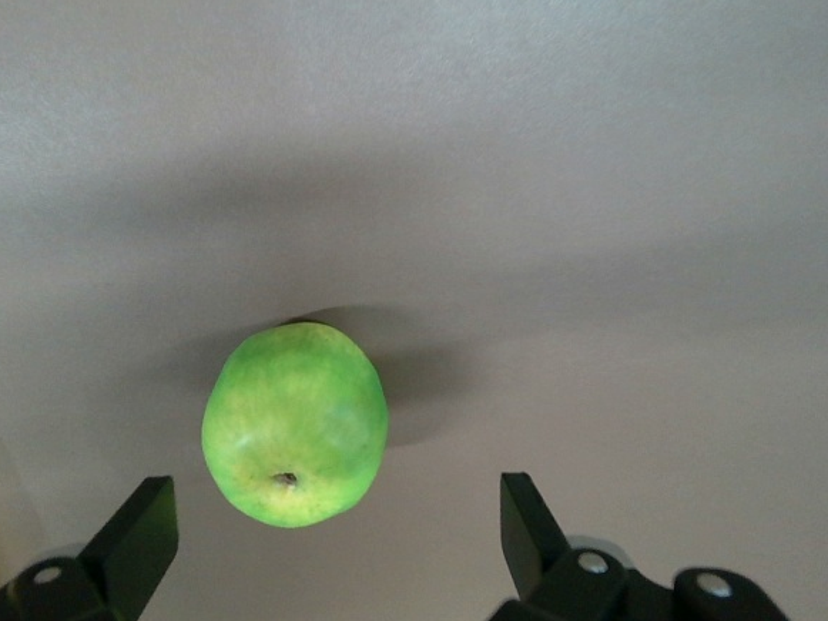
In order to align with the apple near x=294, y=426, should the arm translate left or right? Left, that's it.
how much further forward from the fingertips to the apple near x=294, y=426 Looks like 4.0 centimeters.
